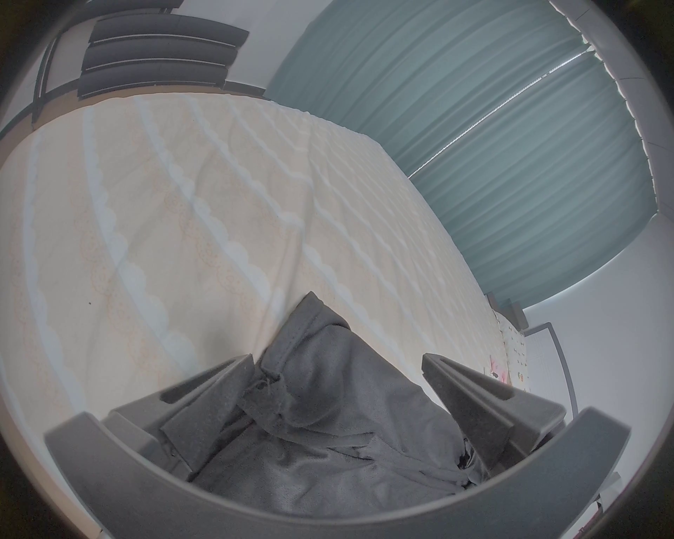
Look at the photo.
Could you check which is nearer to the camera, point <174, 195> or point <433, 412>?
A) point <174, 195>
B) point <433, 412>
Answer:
A
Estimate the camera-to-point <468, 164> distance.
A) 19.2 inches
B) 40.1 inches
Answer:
B
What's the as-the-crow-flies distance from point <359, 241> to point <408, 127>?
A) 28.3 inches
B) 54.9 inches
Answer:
B
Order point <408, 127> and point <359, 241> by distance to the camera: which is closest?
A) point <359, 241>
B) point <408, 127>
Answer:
A
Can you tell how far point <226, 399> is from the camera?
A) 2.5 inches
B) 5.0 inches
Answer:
A
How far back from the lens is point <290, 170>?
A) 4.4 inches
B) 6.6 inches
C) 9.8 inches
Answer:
C
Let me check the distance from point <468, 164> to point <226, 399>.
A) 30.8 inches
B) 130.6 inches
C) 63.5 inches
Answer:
C
